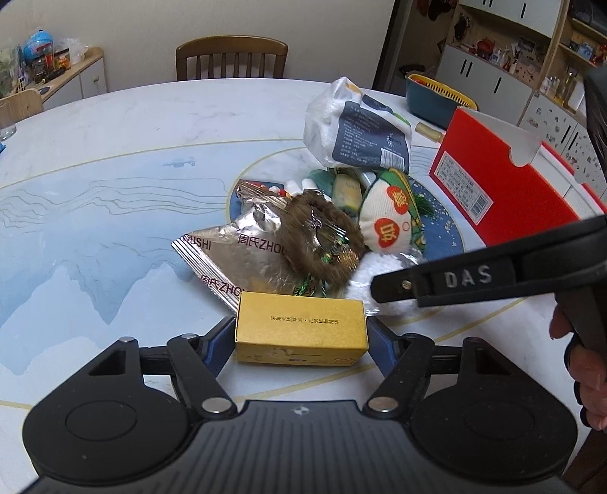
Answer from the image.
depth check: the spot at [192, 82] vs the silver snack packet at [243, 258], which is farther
spot at [192, 82]
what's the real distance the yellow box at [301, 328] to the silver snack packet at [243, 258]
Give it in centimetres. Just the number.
6.6
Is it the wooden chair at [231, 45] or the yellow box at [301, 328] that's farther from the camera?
wooden chair
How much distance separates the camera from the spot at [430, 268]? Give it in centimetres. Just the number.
11.6
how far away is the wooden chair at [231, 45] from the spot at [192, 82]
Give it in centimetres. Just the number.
62.7
